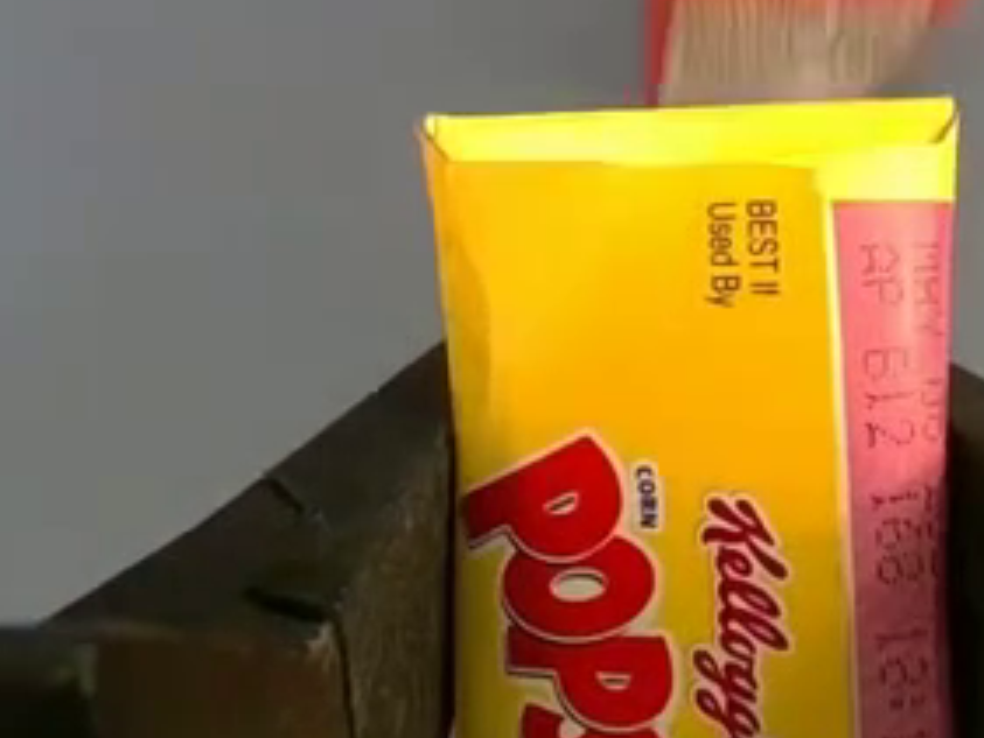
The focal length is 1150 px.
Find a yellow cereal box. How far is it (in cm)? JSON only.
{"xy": [691, 250], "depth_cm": 7.8}
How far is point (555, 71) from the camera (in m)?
0.270
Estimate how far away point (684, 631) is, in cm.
7.8
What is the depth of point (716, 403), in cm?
7.8
